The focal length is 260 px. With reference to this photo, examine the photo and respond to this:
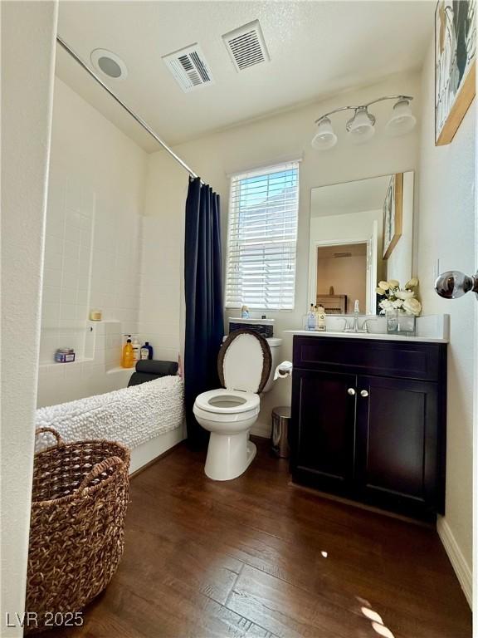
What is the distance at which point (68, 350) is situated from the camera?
2078 mm

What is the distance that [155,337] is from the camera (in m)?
2.59

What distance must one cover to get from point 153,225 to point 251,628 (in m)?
2.82

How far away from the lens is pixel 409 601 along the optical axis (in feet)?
3.07

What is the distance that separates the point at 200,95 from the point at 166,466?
9.06 feet

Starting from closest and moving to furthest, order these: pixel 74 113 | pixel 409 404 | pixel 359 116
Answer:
pixel 409 404
pixel 359 116
pixel 74 113

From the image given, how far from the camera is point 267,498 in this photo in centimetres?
145

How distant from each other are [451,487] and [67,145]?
3.23 m

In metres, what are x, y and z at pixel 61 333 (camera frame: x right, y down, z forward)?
(-1.39, 0.11, 2.08)

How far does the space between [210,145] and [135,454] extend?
2.69 m

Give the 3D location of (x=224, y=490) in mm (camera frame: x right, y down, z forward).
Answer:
(-82, 970, 1500)

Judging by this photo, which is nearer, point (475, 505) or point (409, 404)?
point (475, 505)

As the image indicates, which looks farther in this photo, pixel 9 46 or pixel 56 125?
pixel 56 125

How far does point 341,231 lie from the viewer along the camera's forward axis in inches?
79.7

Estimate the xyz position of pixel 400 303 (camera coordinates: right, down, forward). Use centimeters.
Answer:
(102, -10, 167)

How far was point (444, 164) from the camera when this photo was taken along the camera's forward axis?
1.35 metres

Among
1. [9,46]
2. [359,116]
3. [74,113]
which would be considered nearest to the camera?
[9,46]

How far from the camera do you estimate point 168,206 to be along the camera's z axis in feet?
8.96

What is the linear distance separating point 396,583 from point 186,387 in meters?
1.48

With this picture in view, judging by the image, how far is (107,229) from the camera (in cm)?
238

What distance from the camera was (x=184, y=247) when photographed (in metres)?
2.04

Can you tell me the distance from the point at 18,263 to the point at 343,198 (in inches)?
83.6

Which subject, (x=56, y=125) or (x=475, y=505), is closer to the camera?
(x=475, y=505)
